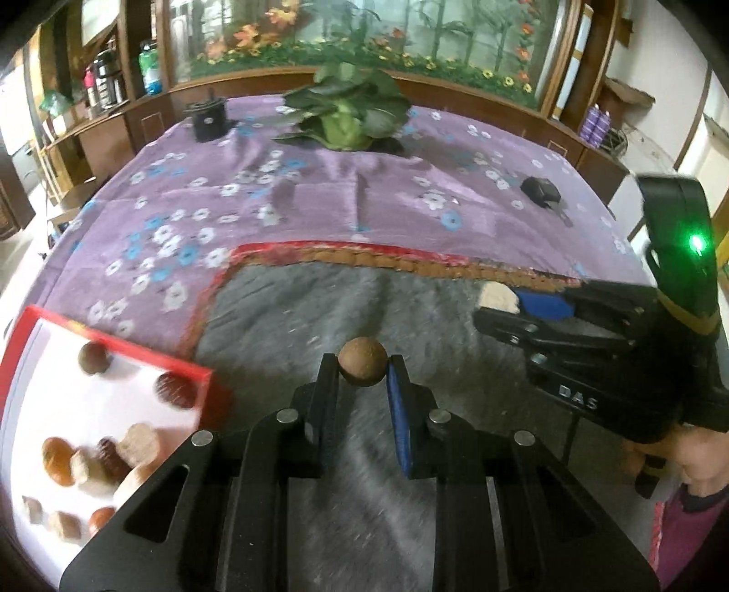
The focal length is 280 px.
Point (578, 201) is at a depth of 34.9 centimetres.
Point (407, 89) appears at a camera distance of 91.9 centimetres.
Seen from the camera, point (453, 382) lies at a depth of 16.1 centimetres.
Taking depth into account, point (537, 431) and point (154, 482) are 20.0 centimetres apart.
